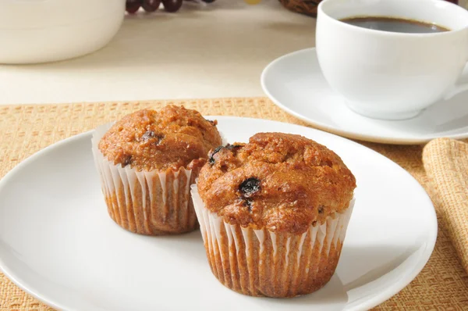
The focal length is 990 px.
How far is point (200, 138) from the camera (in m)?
0.492
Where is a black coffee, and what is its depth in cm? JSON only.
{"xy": [395, 25], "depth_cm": 63.9}
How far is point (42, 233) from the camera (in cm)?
47.2
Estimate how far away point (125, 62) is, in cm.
76.3
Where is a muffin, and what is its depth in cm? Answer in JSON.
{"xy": [273, 214], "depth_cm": 42.6}
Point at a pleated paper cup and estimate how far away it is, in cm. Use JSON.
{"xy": [271, 255], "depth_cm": 43.5}
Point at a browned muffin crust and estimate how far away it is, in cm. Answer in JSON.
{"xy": [275, 183], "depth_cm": 43.1}
